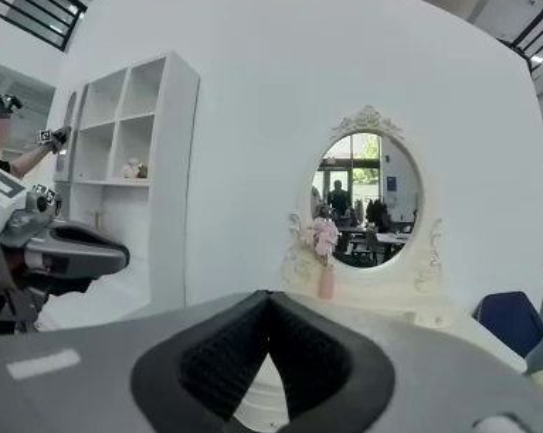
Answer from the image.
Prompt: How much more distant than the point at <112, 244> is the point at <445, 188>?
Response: about 50.1 centimeters

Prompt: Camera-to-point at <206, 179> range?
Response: about 100.8 centimeters

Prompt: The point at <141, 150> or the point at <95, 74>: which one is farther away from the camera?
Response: the point at <95, 74>

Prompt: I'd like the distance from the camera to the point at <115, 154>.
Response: about 87.5 centimeters

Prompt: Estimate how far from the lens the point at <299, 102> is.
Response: about 85.2 centimeters

